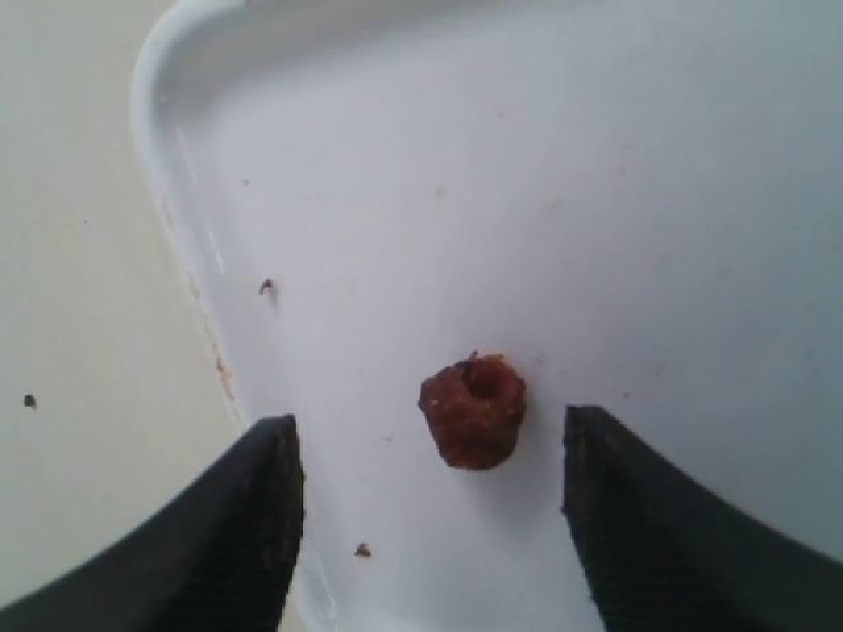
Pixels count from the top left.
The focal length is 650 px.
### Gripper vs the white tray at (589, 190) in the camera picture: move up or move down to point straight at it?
Up.

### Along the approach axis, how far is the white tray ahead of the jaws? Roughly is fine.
Approx. 3 centimetres.

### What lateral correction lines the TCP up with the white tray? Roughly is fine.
Right 3 centimetres.

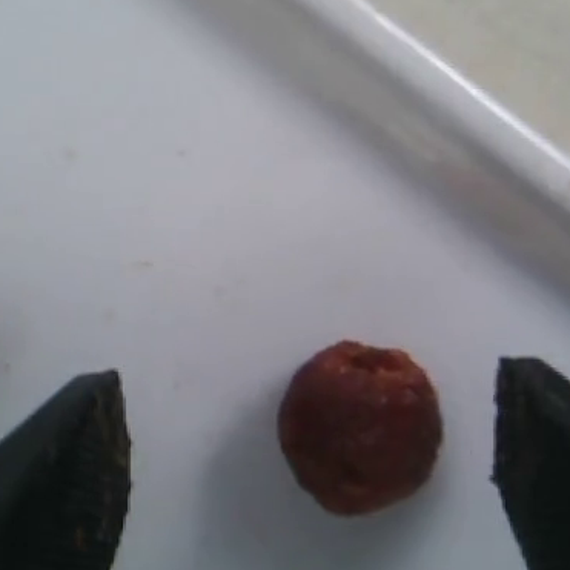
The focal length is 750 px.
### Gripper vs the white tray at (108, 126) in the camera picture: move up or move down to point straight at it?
Up.

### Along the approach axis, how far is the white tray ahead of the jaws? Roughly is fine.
Approx. 4 centimetres.

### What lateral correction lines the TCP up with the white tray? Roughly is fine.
Left 4 centimetres.

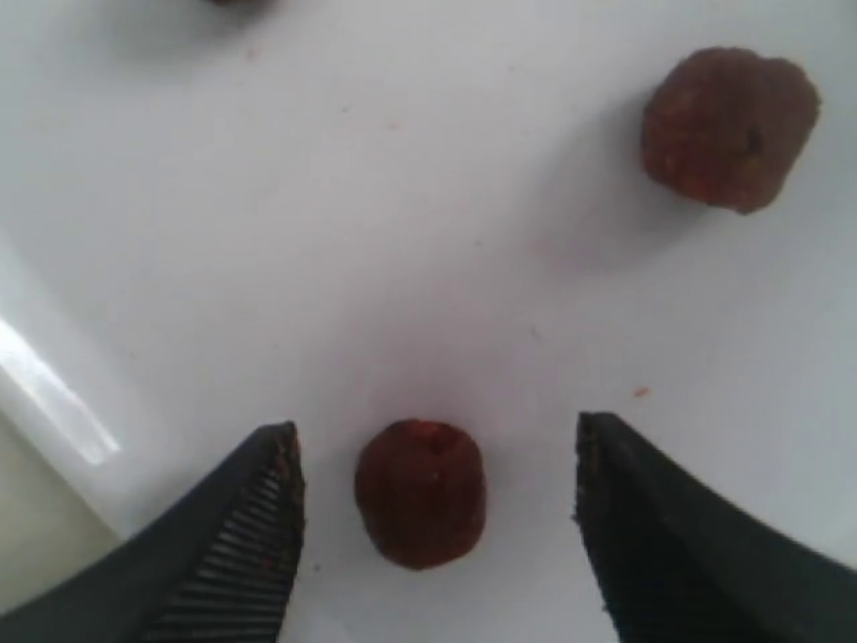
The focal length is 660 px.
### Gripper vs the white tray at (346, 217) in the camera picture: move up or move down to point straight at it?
Up.

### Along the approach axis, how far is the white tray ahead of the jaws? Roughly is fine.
Approx. 2 centimetres.

